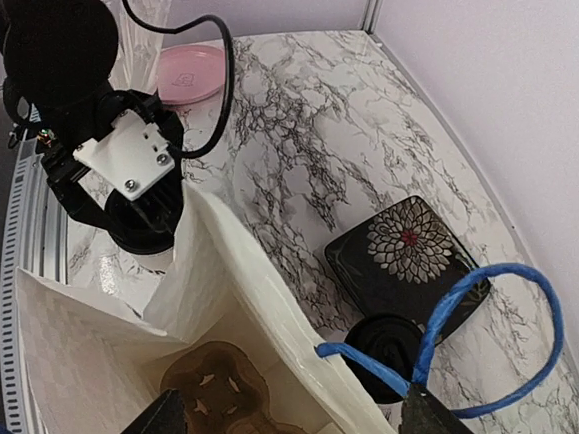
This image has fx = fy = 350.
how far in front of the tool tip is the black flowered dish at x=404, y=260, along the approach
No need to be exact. 34 cm
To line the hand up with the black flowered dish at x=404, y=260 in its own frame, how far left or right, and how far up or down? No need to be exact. right: 16 cm, then down: 15 cm
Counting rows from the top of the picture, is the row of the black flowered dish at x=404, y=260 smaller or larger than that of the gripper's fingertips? smaller
